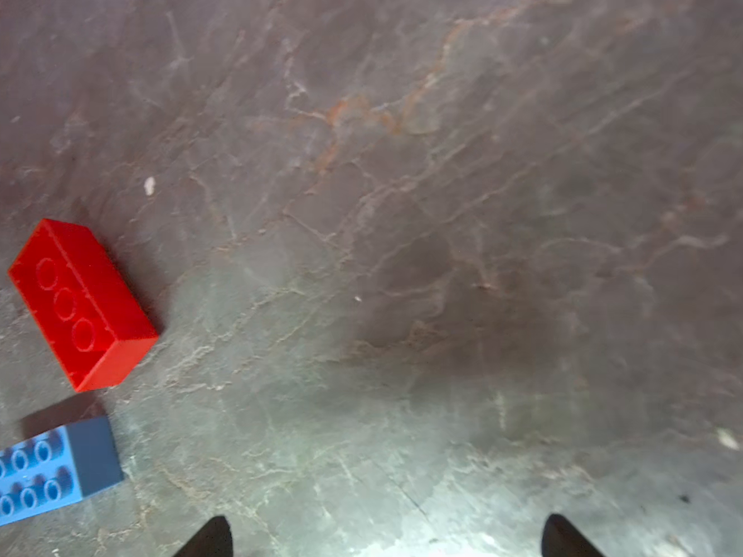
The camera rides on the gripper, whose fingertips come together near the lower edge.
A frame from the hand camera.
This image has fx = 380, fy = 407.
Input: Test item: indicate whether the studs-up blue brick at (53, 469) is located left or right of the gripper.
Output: It's left for the studs-up blue brick at (53, 469).
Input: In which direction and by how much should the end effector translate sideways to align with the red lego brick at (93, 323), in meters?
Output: Roughly 0.121 m to the left for the red lego brick at (93, 323).
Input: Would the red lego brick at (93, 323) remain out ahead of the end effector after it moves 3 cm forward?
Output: Yes
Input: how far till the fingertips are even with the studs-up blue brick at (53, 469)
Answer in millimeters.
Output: 58 mm in the pointing direction.
